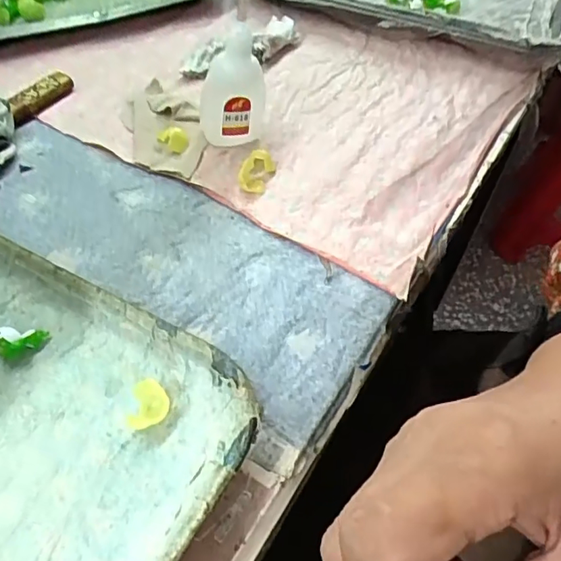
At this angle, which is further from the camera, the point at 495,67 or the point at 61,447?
the point at 495,67

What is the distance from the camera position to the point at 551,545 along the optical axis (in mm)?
167

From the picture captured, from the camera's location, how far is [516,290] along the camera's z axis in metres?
1.17

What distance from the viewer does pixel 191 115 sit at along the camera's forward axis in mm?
395

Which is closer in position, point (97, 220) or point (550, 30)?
point (97, 220)

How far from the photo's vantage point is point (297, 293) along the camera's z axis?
314 mm

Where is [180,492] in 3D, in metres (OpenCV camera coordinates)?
(-0.044, 0.094, 0.239)

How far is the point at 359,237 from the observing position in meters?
0.34

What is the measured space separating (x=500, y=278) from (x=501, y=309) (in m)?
0.07

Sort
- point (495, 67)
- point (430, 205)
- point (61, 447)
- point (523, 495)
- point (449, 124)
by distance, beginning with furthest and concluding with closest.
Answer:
point (495, 67) → point (449, 124) → point (430, 205) → point (61, 447) → point (523, 495)

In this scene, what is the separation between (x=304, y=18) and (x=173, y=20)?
11.5cm

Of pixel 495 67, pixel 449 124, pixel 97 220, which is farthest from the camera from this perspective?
pixel 495 67

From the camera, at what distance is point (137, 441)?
254 mm

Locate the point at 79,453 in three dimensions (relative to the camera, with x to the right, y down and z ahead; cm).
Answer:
(-9.3, 8.0, 24.9)

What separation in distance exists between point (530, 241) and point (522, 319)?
0.644 feet

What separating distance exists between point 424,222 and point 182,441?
0.21 metres

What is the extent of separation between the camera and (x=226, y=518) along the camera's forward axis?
23.9cm

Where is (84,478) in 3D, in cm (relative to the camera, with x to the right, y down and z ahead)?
(-8.8, 8.9, 24.2)

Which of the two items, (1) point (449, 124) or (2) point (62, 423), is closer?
(2) point (62, 423)

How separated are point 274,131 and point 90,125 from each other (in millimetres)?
137

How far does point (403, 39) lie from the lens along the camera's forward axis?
1.517 feet

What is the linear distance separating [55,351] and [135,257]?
7.3 centimetres

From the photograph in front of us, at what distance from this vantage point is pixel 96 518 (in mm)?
233
